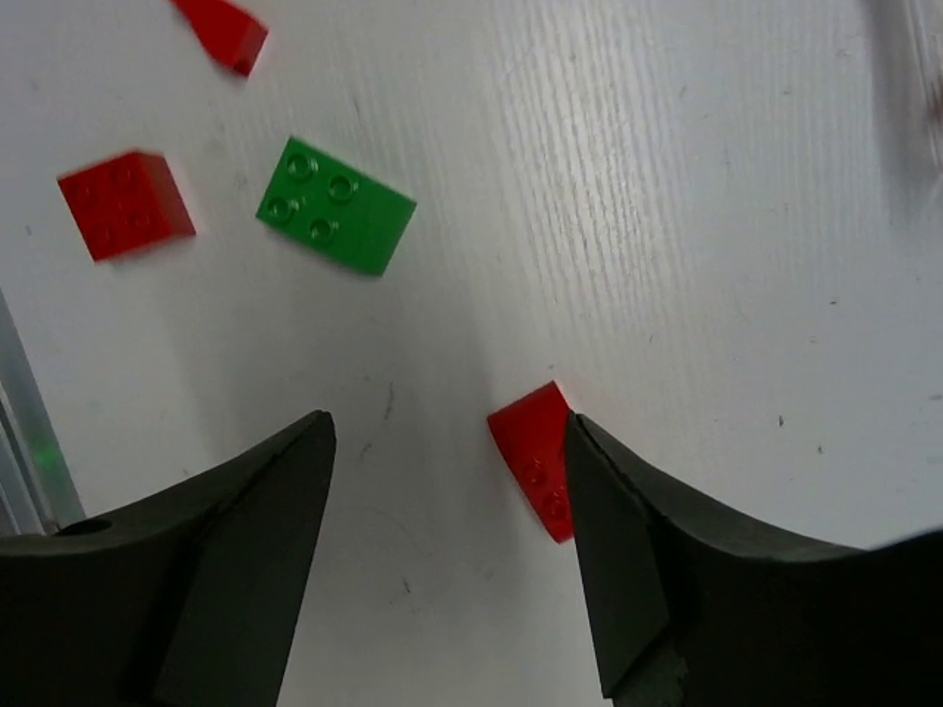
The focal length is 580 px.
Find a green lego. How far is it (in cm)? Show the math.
Position in the image: (336, 205)
Opposite edges: (271, 176), (396, 243)
Size in pixels = sqrt((396 - 271)**2 + (243 - 176)**2) = 142 px
Real size ~ 4.9 cm
Distance = focal length * real size / size in pixels = 580 * 4.9 / 142 = 20.0 cm
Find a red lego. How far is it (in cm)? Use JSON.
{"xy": [535, 460], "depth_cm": 22.2}
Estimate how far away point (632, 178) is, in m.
0.217
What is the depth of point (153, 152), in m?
0.215
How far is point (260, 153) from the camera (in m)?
0.216
